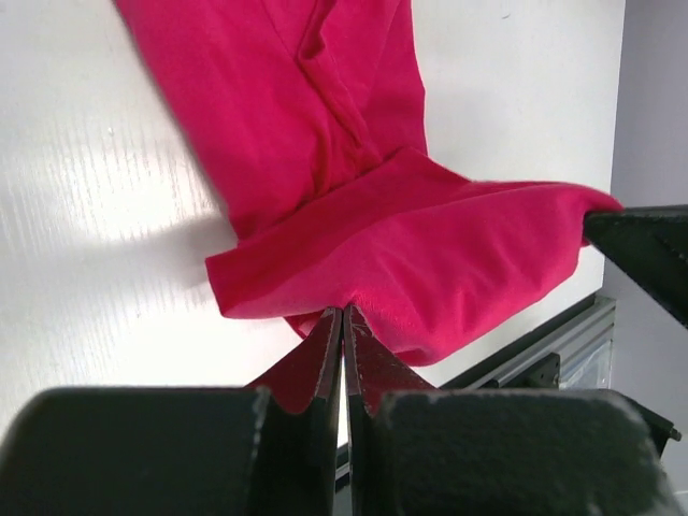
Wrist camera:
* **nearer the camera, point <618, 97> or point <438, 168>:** point <438, 168>
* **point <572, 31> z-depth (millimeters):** 467
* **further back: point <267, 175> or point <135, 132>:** point <267, 175>
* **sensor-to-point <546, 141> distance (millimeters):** 473
